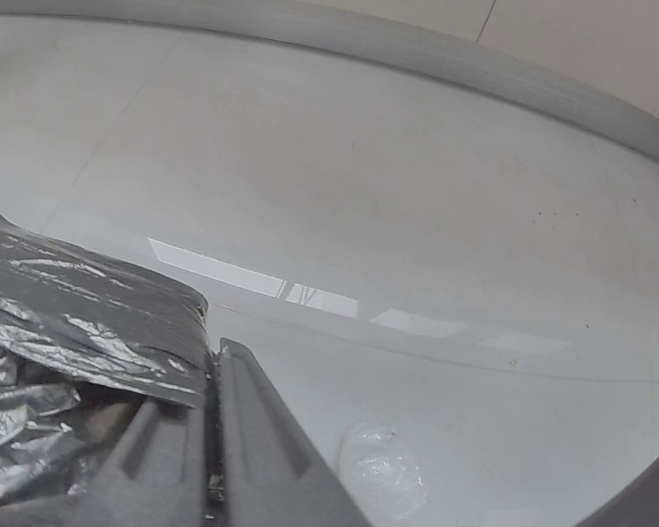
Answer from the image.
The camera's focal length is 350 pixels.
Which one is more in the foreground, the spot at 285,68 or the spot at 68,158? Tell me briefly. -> The nearer one is the spot at 68,158.
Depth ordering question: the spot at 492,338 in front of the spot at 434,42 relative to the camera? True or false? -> true
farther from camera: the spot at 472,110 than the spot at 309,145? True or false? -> true
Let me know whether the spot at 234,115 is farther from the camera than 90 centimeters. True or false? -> false
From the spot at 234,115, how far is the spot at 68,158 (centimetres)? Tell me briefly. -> Straight line: 23.6 centimeters.
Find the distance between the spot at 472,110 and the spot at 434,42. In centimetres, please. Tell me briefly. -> Somewhere around 12.8 centimeters.
